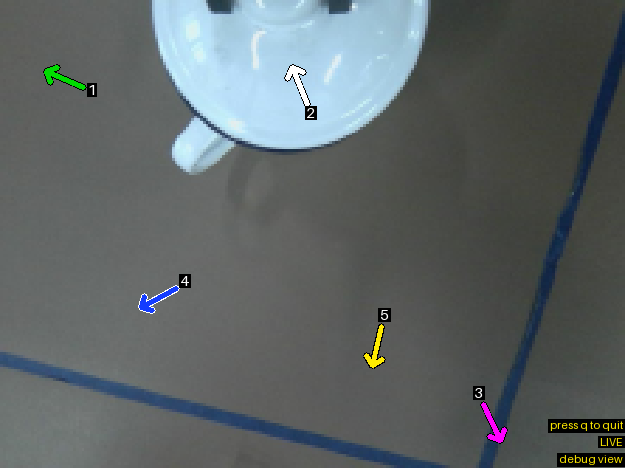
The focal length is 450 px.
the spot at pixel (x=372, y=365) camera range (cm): 30.7
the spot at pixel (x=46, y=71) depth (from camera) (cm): 29.1
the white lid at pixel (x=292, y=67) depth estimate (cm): 17.5
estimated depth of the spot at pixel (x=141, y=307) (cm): 30.4
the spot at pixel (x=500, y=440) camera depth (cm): 31.3
